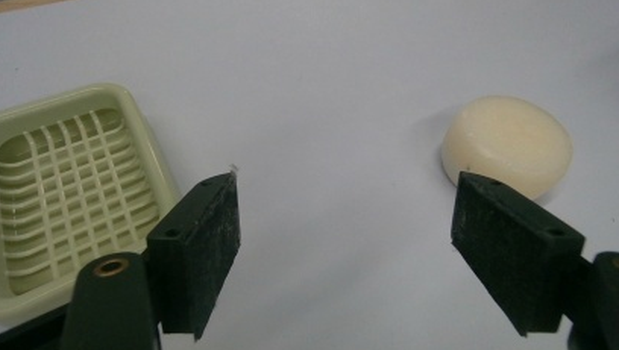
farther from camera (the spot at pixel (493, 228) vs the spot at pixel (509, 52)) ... spot at pixel (509, 52)
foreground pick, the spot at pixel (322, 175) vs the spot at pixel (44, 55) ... spot at pixel (322, 175)
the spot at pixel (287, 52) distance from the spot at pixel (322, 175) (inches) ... 4.9
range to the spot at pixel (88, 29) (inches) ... 11.0
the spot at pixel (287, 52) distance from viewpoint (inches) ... 10.7
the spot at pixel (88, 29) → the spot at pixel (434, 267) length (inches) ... 12.8
